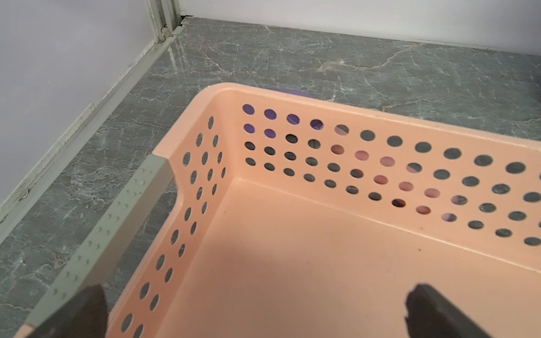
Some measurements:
<question>I'm trying to figure out if the point at (485, 254) or the point at (89, 174) is closer to the camera. Which? Tell me briefly.</question>
<answer>The point at (485, 254) is nearer.</answer>
<question>The point at (76, 170) is further than the point at (520, 156) by how much (metres)? Tell me briefly.</question>
<answer>It's 0.091 m deeper.</answer>
<question>Estimate how far from the lens the point at (465, 305) is. Give it in metres. Tell me briefly.</question>
<answer>Looks like 0.199 m.</answer>
